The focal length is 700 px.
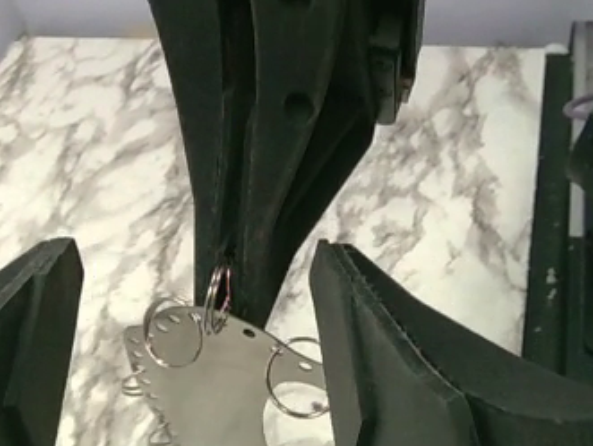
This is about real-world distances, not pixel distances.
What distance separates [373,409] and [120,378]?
527 mm

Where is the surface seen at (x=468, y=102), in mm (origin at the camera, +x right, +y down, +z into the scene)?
(177, -126, 742)

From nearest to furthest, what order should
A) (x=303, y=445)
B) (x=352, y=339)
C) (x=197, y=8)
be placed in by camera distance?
(x=352, y=339)
(x=197, y=8)
(x=303, y=445)

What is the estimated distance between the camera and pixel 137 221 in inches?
27.72

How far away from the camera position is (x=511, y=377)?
0.082 metres

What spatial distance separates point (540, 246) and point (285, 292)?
0.722 ft

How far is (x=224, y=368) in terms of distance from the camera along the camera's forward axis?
220 mm

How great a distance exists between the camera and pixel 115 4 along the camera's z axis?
0.925 meters

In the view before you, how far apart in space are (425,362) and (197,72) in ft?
0.380

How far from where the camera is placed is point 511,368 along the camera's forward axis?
8.5cm

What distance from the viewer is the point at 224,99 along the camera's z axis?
18.2cm

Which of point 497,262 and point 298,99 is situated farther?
point 497,262

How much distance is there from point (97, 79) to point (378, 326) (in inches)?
33.31

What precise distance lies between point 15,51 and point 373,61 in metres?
0.883

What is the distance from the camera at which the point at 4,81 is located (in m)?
0.908

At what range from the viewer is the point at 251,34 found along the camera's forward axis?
17.6cm

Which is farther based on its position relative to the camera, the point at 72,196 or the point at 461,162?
the point at 72,196

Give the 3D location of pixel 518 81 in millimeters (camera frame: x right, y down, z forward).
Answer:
(232, -149, 751)

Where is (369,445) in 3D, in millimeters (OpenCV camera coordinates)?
(10, 31, 102)

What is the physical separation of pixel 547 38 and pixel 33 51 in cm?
66.7

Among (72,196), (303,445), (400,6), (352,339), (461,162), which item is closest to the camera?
(352,339)

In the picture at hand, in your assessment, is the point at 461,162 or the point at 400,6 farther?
the point at 461,162

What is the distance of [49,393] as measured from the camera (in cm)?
12.3
